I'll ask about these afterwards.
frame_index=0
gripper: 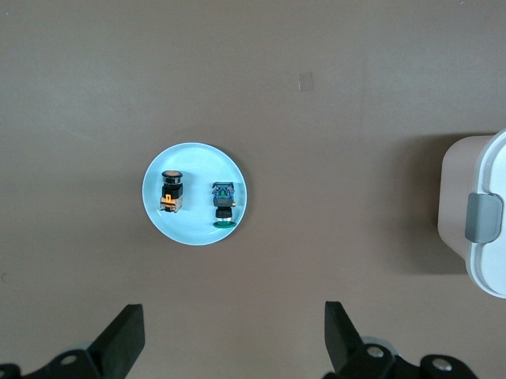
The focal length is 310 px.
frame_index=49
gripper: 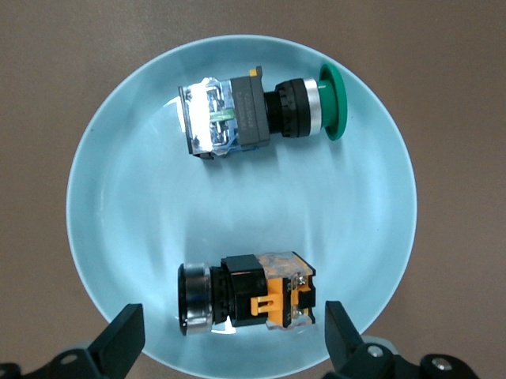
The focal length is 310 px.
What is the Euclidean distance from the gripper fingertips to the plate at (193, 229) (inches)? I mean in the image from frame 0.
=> Approx. 16.4 inches
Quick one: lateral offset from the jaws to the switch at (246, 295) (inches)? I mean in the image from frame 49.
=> Right: 0.2 inches
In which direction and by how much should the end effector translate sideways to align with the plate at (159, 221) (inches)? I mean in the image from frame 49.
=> Left: 1.8 inches
